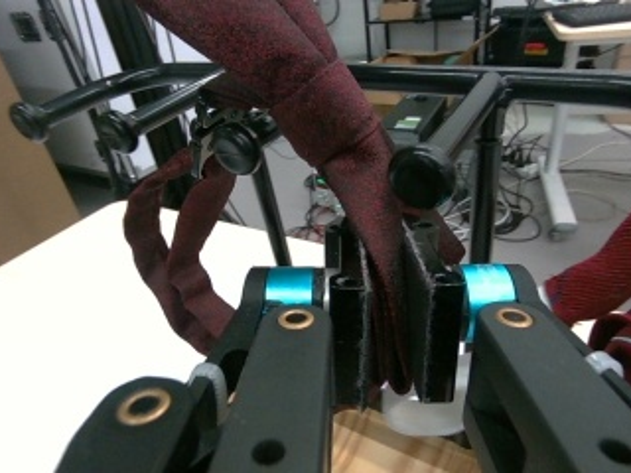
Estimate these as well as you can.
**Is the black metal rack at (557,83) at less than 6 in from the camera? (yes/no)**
Yes

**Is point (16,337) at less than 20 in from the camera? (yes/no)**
Yes

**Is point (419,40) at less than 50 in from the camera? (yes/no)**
No

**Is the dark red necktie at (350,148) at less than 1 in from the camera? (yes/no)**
No

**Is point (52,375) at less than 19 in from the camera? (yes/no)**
Yes

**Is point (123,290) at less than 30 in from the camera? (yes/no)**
Yes

